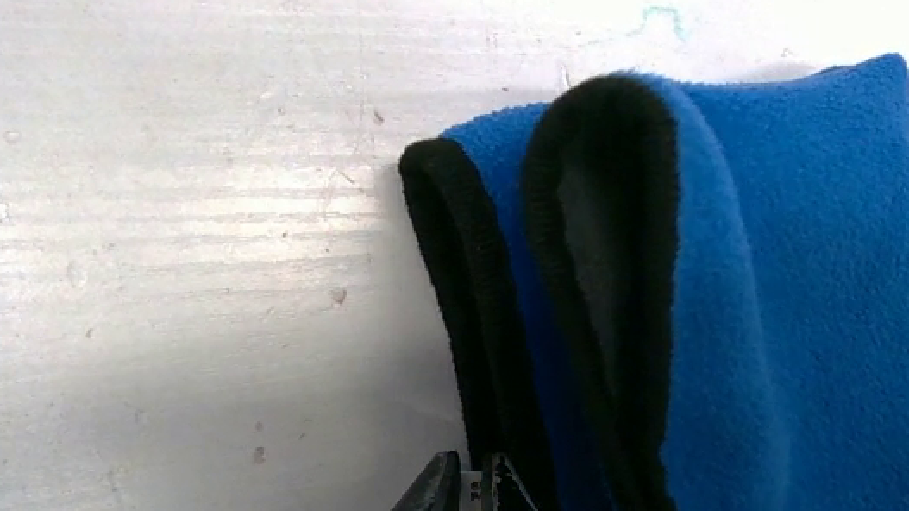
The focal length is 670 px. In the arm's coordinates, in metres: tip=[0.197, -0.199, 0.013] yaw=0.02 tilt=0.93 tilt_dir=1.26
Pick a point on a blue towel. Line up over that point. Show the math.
Blue towel: pixel (718, 278)
Spot straight below the gripper: (468, 463)
Gap right in the image: about 0.034 m
Gap up in the image: about 0.038 m
Image right, in the arm's axes = (cos(yaw), sin(yaw)) = (cos(0.02), sin(0.02)) = (1.000, 0.020)
Image up, in the arm's axes = (-sin(yaw), cos(yaw)) = (-0.020, 1.000)
Move = gap right * image right + gap up * image up = 0.034 * (1.000, 0.020) + 0.038 * (-0.020, 1.000) = (0.033, 0.039) m
New position = tip + move = (0.197, -0.199) + (0.033, 0.039) = (0.230, -0.160) m
Distance to move = sqrt(0.033^2 + 0.039^2) = 0.051 m
Lined up before the move (within 0.02 m)? 0.051 >= 0.02, so no
